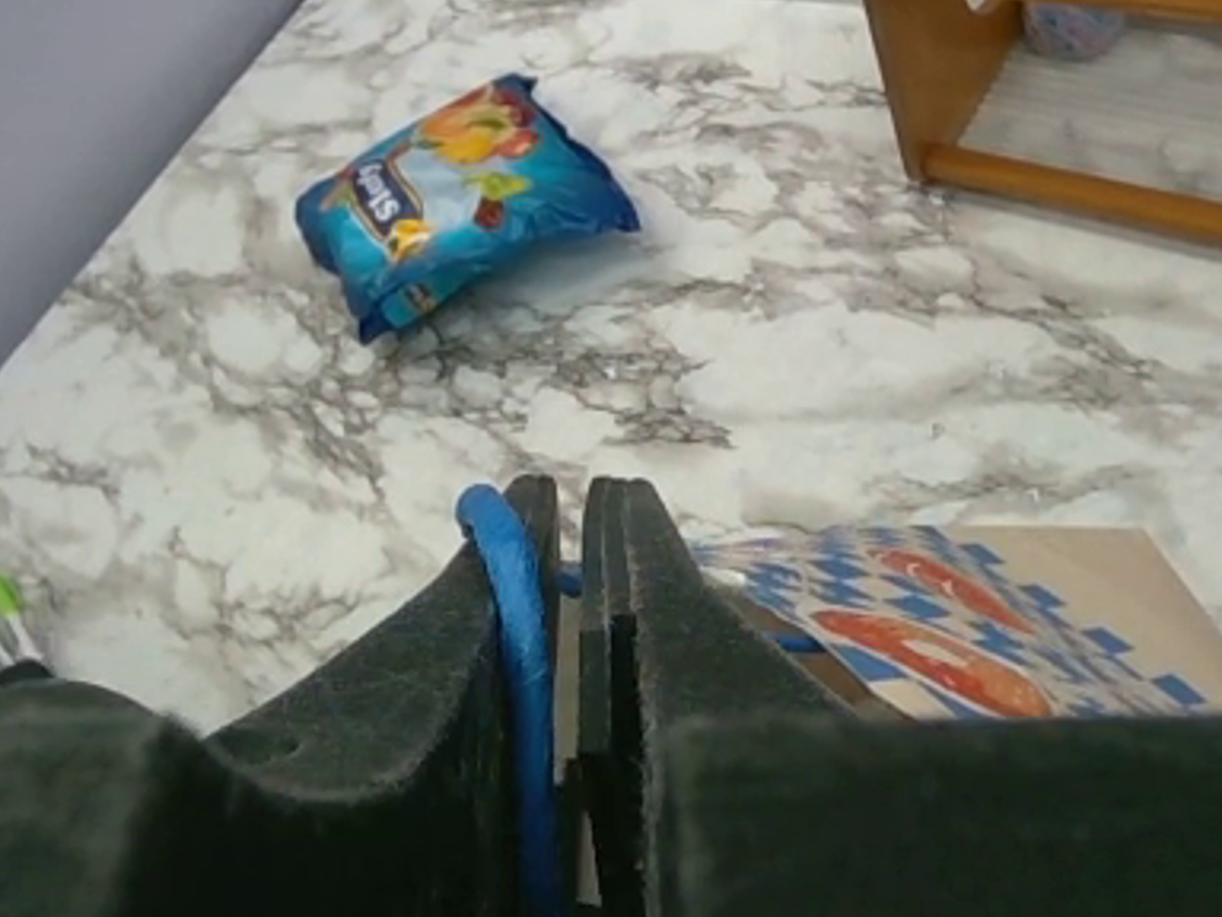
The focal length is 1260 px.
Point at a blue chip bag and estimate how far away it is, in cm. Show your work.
Position in the image: (482, 183)
Edge pixels: (331, 271), (582, 146)
Size in pixels = sqrt((582 - 331)**2 + (271 - 146)**2) = 280 px
Actual size ~ 16.9 cm
Distance from the camera = focal length * actual size / size in pixels = 1260 * 16.9 / 280 = 76.0 cm
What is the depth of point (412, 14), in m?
0.977
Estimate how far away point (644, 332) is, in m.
0.708
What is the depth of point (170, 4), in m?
0.969
